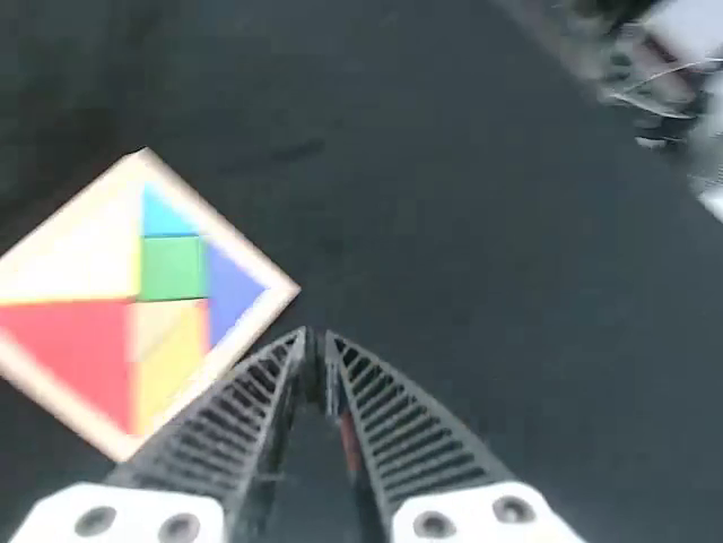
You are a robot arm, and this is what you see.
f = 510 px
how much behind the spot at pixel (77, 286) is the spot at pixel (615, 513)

Close to 7.8 cm.

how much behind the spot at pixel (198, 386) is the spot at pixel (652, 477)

Close to 8.5 cm.

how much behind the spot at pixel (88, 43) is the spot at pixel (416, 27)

Close to 8.4 cm.

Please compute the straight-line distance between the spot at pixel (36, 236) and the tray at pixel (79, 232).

Looks like 1.9 cm.

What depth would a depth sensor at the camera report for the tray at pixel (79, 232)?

I'd say 26.4 cm.

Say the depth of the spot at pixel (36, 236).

25.5 cm or so.

